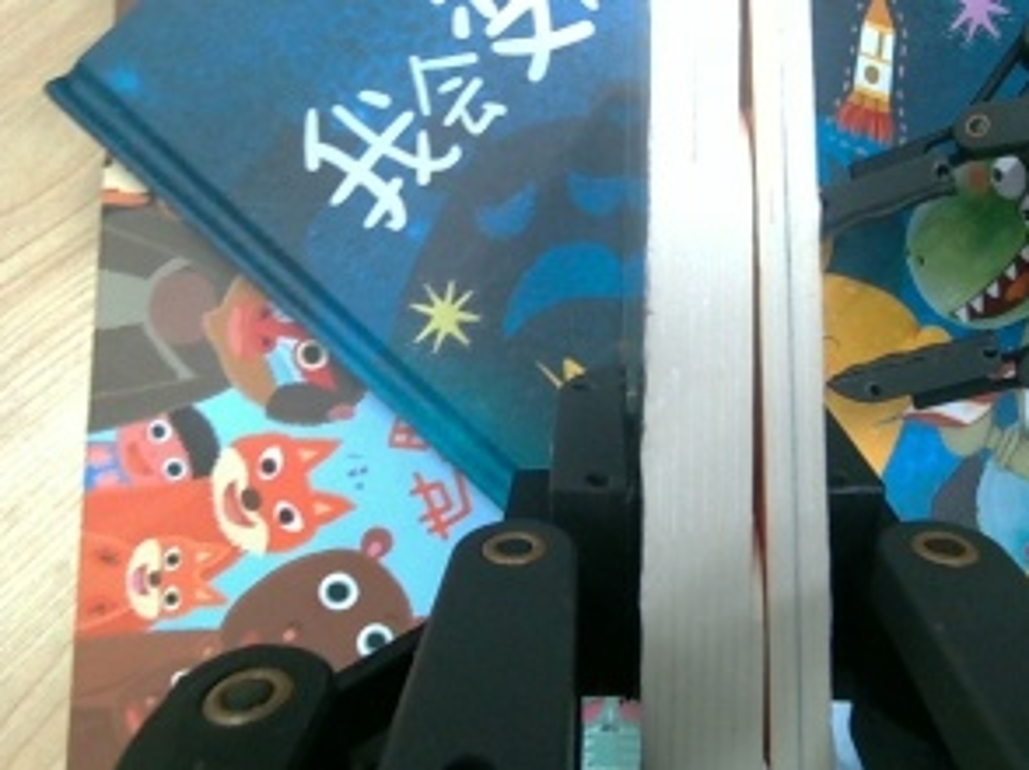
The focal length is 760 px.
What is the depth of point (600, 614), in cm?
8.3
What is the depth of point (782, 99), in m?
0.081
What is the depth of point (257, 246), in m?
0.180
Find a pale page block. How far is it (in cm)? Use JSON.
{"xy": [729, 316], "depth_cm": 7.7}
